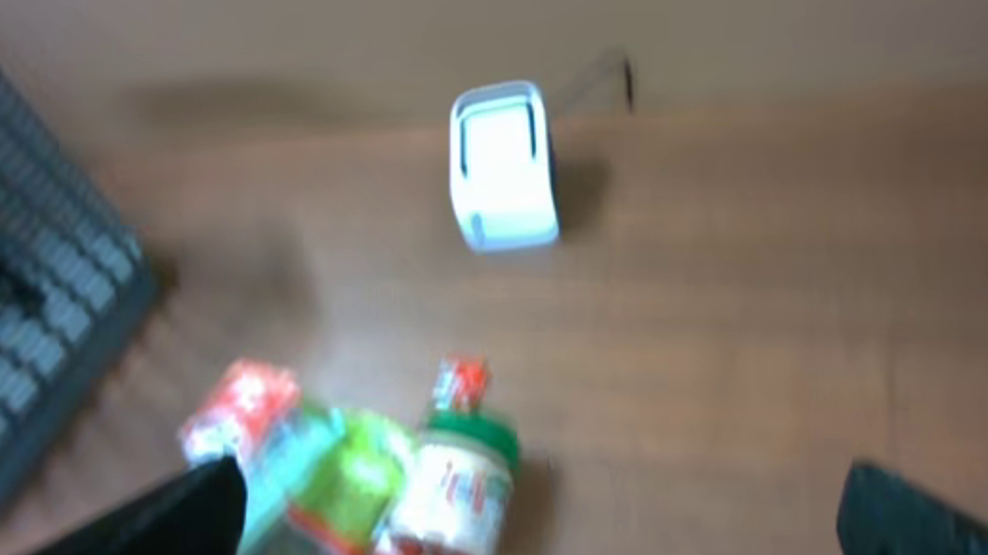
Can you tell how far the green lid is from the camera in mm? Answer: Roughly 381 millimeters
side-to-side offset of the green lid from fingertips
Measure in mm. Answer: 43 millimeters to the left
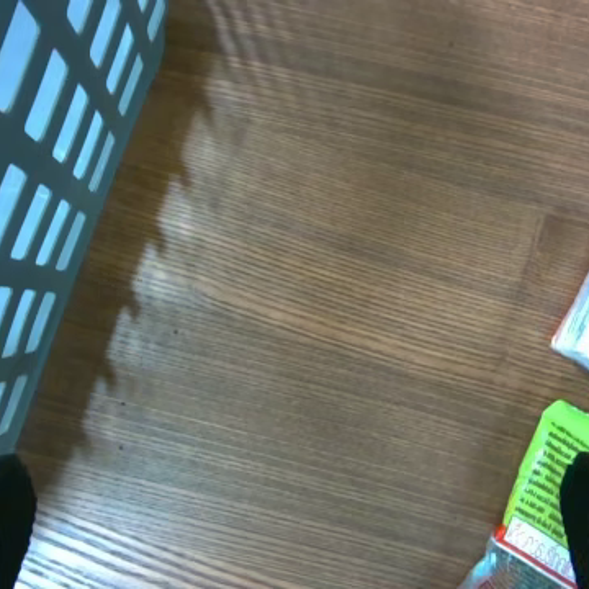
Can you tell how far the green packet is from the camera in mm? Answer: Roughly 254 millimeters
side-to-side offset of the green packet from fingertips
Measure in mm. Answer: 130 millimeters to the right
